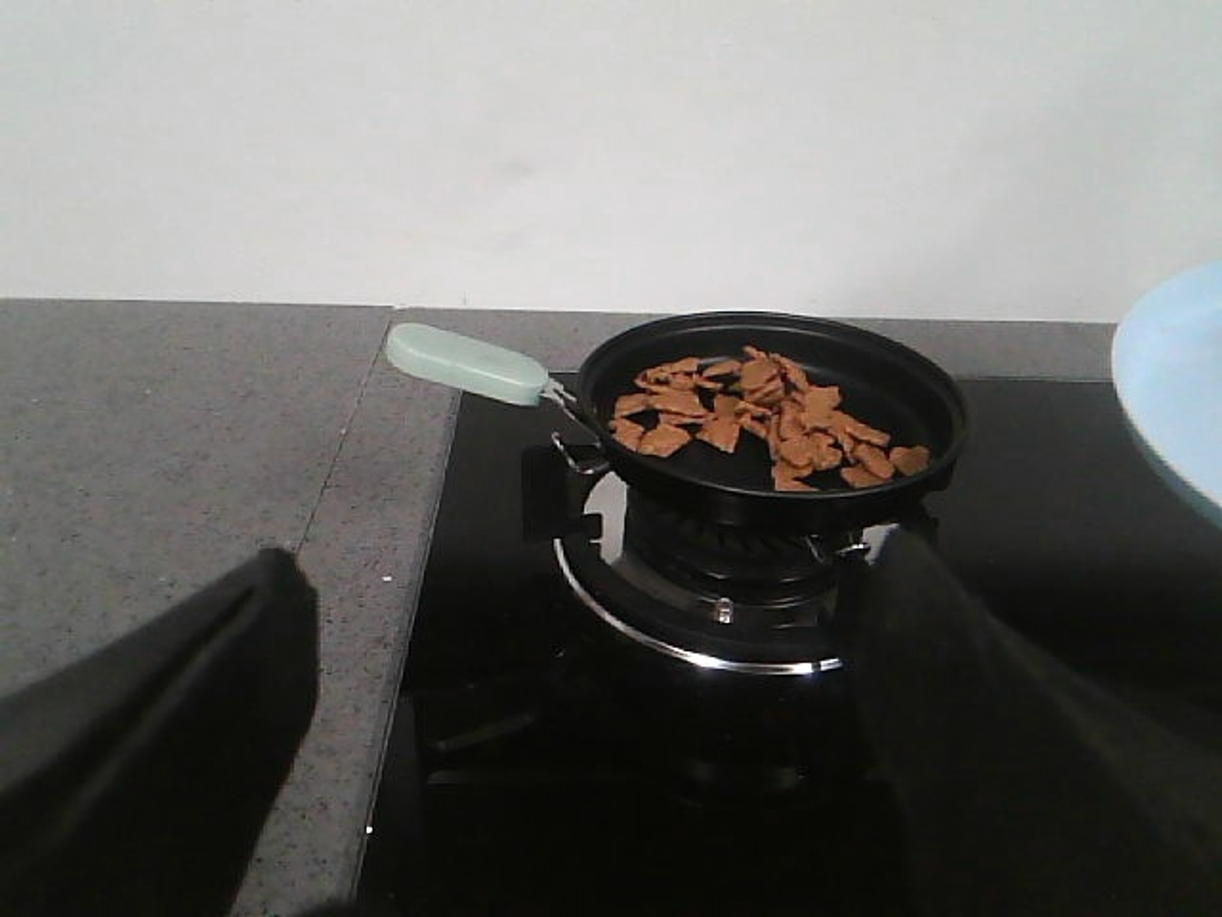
| d(the pale handle @ (434,354), the plate @ (1169,339)) | 297 millimetres |
| object length the pale handle @ (434,354) | 63 millimetres |
| sensor-to-plate @ (1169,339) distance | 386 millimetres |
